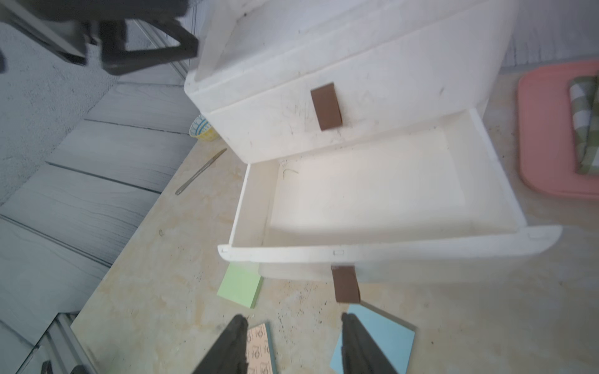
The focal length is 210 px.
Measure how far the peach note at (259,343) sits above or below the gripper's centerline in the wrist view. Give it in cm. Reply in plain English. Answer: Moving 22.0 centimeters down aligns it.
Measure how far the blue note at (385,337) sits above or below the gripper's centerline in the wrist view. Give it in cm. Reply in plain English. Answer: Moving 15.6 centimeters down aligns it.
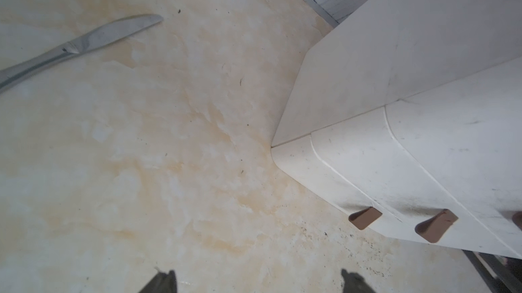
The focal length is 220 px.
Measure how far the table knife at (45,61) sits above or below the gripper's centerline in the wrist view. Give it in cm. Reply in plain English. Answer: Moving 6.5 centimeters up aligns it.
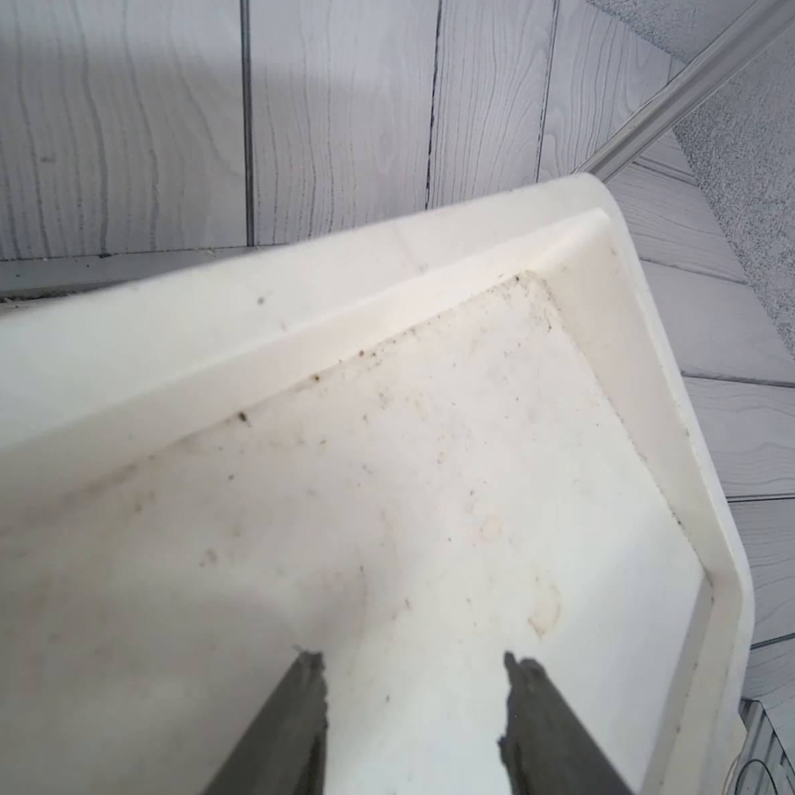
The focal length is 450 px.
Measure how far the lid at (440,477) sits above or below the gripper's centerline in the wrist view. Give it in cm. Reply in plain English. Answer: Moving 1.3 centimeters up aligns it.
